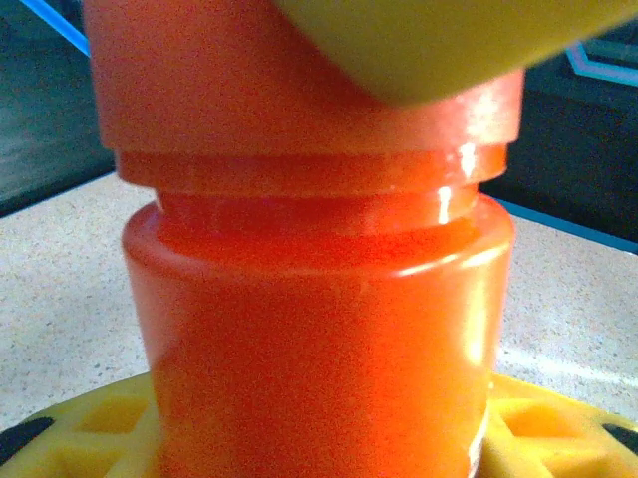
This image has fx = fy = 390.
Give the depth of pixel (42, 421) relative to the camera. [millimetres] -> 61
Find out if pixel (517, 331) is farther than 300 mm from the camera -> Yes
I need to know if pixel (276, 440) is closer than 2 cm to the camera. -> No
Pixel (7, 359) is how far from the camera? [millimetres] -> 304
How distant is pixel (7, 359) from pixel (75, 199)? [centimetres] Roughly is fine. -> 25
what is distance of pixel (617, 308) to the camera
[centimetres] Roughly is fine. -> 44
